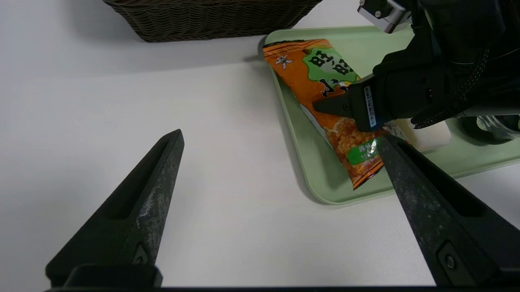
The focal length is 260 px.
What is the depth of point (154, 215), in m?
0.089
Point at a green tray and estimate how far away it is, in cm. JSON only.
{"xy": [362, 43], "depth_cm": 42.7}
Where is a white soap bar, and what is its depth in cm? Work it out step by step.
Location: (428, 138)
Edge pixels: (405, 134), (450, 138)
Apparent size = sqrt((450 - 405)^2 + (138 - 134)^2) = 45 px
True size ≈ 6.2 cm
Depth = focal length * true size / apparent size = 260 * 6.2 / 45 = 35.8 cm
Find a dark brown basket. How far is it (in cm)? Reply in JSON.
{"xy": [165, 20], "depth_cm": 31.4}
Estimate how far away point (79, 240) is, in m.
0.069
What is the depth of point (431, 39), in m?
0.213
